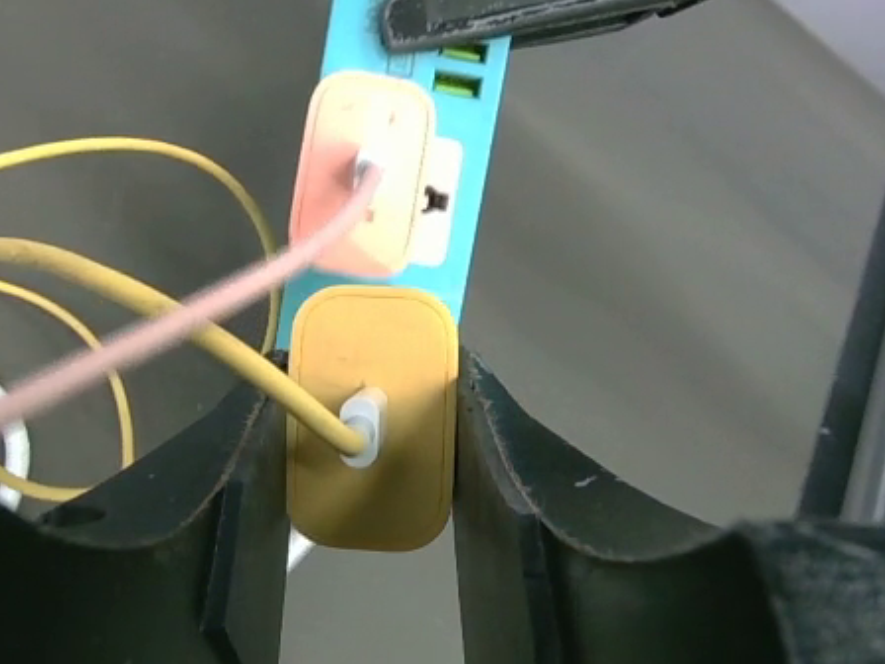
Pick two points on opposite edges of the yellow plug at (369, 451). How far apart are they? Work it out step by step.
Physical size ≈ 4.3 cm
Endpoints: (365, 548), (377, 287)
Apparent size = √((377 - 365)² + (548 - 287)²) = 261 px
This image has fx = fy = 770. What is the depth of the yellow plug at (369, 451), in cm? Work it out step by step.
Depth = focal length × physical size / apparent size = 770 × 4.3 / 261 = 12.7 cm
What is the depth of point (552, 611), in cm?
6.2
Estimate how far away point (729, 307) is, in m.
0.381
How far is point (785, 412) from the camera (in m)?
0.365
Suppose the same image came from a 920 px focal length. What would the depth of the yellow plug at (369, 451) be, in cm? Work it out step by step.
Depth = focal length × physical size / apparent size = 920 × 4.3 / 261 = 15.2 cm
